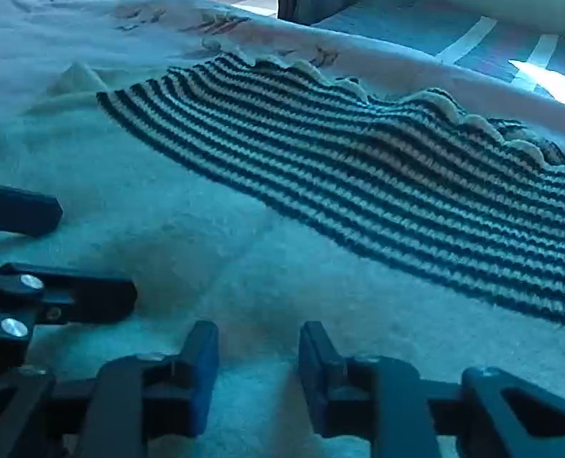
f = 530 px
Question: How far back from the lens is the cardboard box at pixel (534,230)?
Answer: I can't spot any cardboard box.

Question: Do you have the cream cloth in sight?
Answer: Yes.

